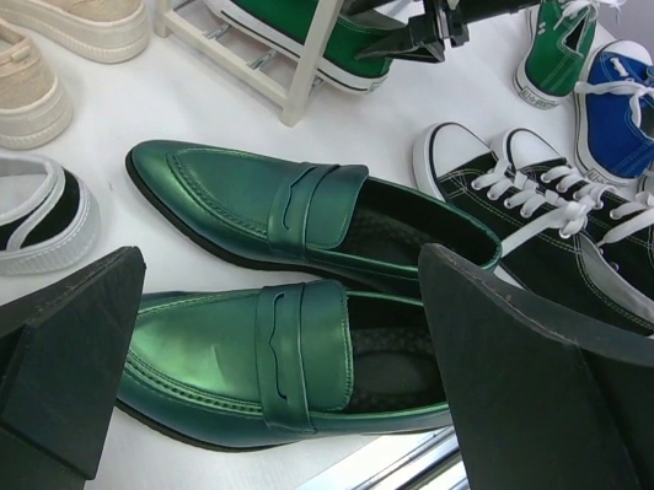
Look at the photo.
[request] Which direction, left or right, in the image should the black sneaker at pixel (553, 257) be carried to place it onto the glossy dark green loafer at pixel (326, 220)?
[reply] Left.
[request] Working left-to-right across the frame, which of the black sneaker and the glossy dark green loafer gets handled last, the glossy dark green loafer or the black sneaker?
[reply] The black sneaker.
